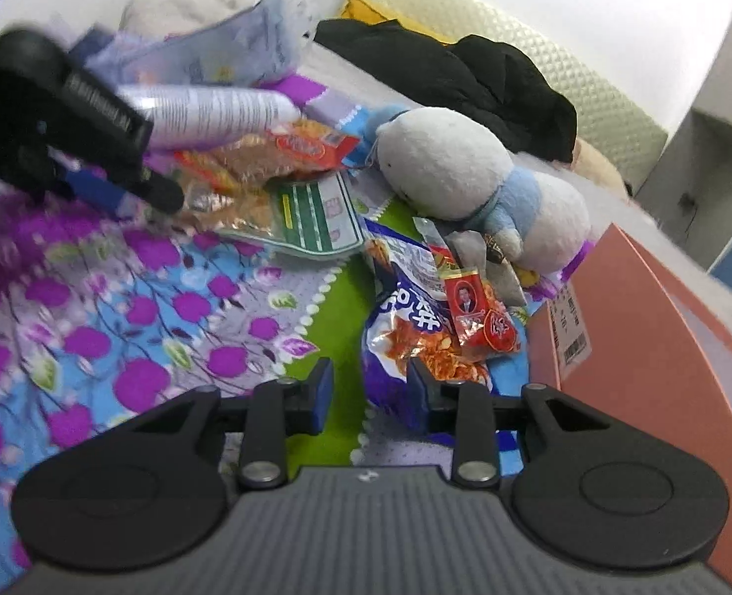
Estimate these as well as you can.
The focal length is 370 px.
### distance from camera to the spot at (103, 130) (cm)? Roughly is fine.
11

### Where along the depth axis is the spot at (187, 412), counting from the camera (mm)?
81

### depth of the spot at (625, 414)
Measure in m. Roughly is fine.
0.13

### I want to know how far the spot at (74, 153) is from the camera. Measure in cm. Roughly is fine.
12

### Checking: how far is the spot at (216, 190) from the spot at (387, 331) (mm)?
159

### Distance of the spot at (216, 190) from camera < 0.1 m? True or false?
false

